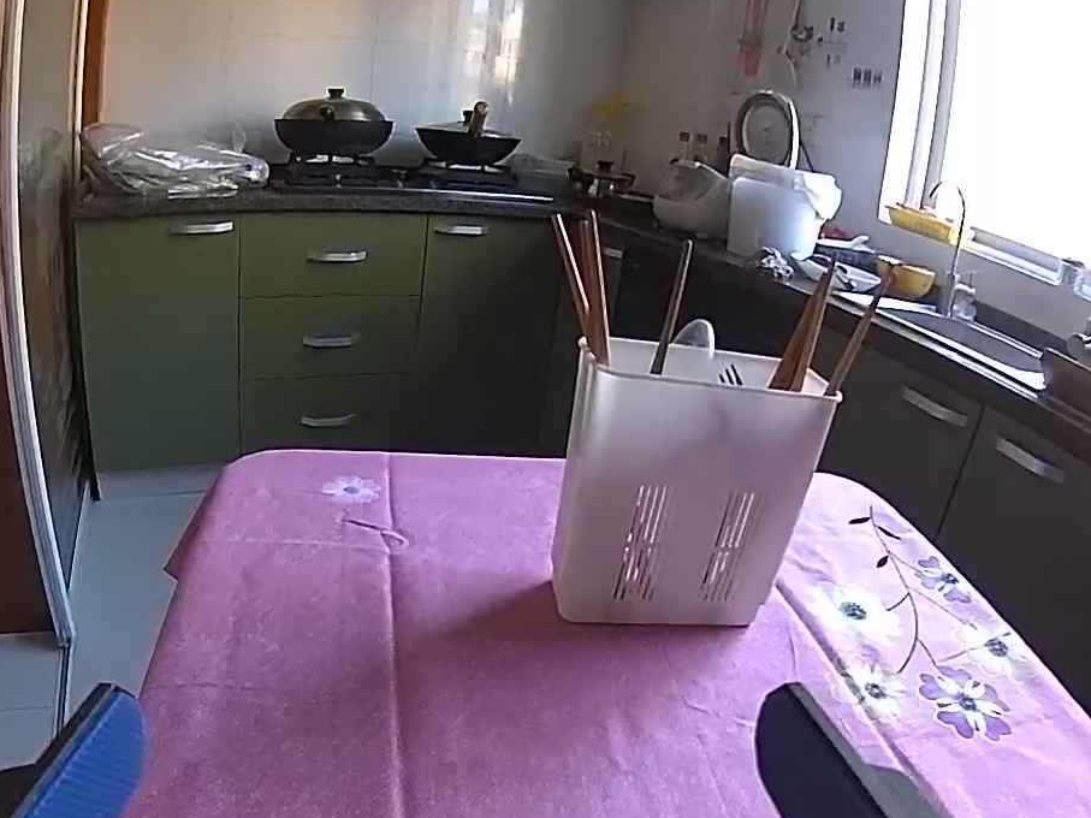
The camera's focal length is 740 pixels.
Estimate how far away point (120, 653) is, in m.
1.350
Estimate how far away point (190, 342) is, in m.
1.722
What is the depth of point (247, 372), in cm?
181.3
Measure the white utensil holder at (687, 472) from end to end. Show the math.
Actual size: about 16.1 cm
Edge pixels: (674, 623), (712, 354)
Apparent size = sqrt((712 - 674)^2 + (623 - 354)^2) = 272 px
